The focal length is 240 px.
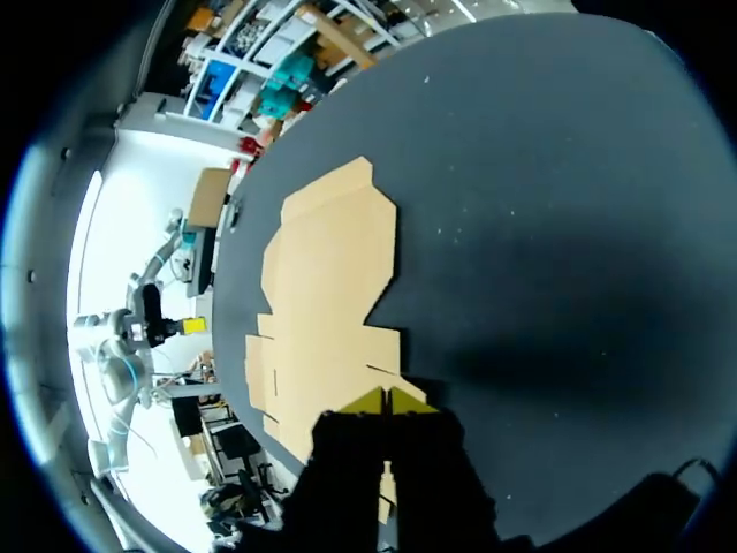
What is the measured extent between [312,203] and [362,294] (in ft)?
0.527

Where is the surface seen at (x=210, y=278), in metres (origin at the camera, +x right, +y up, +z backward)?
(-0.994, 0.102, -1.102)

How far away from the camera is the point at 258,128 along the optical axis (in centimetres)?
241.5

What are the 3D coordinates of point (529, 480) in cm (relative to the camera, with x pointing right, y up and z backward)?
(10.4, -13.4, -11.2)

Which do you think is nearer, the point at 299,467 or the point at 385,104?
the point at 385,104

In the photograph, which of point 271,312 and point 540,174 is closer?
point 540,174

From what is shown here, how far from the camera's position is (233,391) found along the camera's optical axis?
502 mm

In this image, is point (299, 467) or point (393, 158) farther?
point (299, 467)

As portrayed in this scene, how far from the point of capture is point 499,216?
5.88 inches

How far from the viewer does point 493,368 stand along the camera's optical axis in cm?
14.5

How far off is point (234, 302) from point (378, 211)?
456 millimetres

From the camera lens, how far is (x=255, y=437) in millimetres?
413

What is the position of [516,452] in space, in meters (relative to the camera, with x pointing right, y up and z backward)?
(0.092, -0.109, -0.125)

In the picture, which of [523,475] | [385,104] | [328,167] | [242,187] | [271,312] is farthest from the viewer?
[242,187]

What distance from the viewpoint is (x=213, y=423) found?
1722 millimetres

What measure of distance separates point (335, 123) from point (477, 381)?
0.375m

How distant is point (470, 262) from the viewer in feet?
0.532

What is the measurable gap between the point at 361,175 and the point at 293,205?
0.147 m

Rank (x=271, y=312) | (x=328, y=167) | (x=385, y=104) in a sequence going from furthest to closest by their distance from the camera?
(x=271, y=312), (x=328, y=167), (x=385, y=104)

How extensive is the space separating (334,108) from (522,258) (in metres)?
0.372

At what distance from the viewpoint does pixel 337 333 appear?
9.48 inches

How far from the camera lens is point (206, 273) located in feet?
3.547

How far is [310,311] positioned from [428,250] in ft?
0.530
